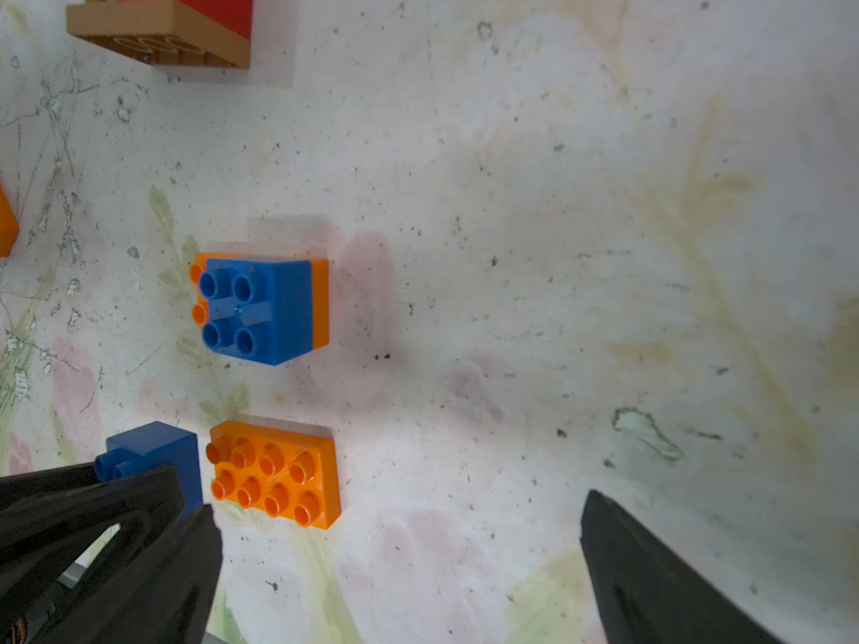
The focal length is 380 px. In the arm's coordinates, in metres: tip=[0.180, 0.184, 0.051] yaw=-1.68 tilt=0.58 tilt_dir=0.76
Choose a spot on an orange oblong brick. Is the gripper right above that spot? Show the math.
Orange oblong brick: pixel (291, 481)
Going straight down, the gripper lands at: (455, 451)
Offset right in the picture ≈ -0.065 m
Offset up in the picture ≈ -0.022 m
Picture right, in the arm's axes = (cos(yaw), sin(yaw)) = (cos(-1.68), sin(-1.68)) = (-0.109, -0.994)
Picture up, in the arm's axes = (-sin(yaw), cos(yaw)) = (0.994, -0.109)
Move = offset right * picture right + offset up * picture up = -0.065 * (-0.109, -0.994) + (-0.022) * (0.994, -0.109) = (-0.015, 0.067) m
New position = tip + move = (0.180, 0.184) + (-0.015, 0.067) = (0.165, 0.251) m
Distance to move = sqrt((-0.015)^2 + 0.067^2) = 0.069 m
Lined up (within 0.02 m)? 0.069 >= 0.02, so no
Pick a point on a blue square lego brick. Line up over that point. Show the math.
Blue square lego brick: pixel (257, 294)
Going straight down, the gripper lands at: (455, 451)
Offset right in the picture ≈ -0.054 m
Offset up in the picture ≈ 0.050 m
Picture right, in the arm's axes = (cos(yaw), sin(yaw)) = (cos(-1.68), sin(-1.68)) = (-0.109, -0.994)
Picture up, in the arm's axes = (-sin(yaw), cos(yaw)) = (0.994, -0.109)
Move = offset right * picture right + offset up * picture up = -0.054 * (-0.109, -0.994) + 0.050 * (0.994, -0.109) = (0.056, 0.048) m
New position = tip + move = (0.180, 0.184) + (0.056, 0.048) = (0.236, 0.232) m
Distance to move = sqrt(0.056^2 + 0.048^2) = 0.074 m
Lined up to begin with (within 0.02 m)? 0.074 >= 0.02, so no
